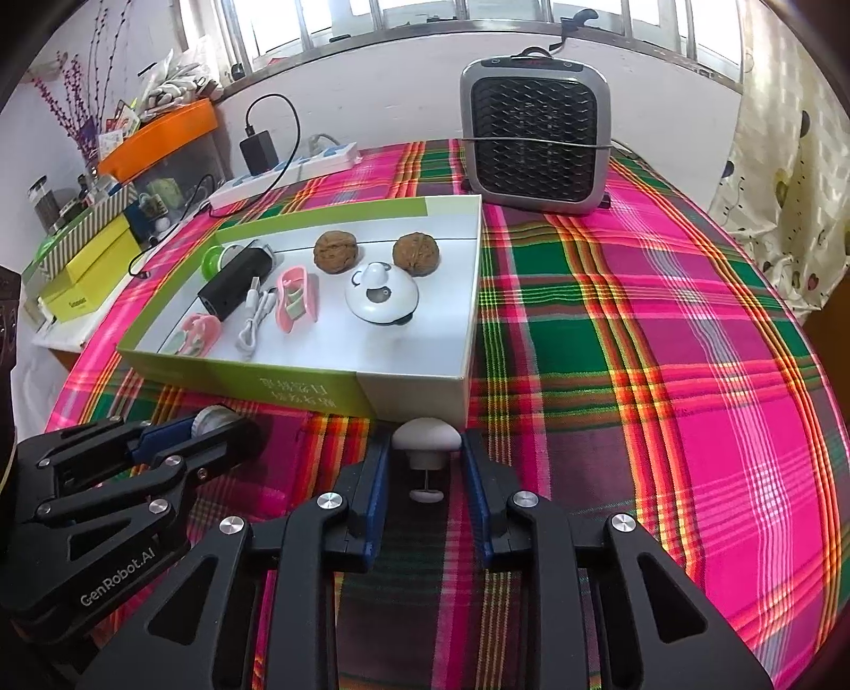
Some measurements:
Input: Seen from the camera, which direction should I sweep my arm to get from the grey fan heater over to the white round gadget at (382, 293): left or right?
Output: left
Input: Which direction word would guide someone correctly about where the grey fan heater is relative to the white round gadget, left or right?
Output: right
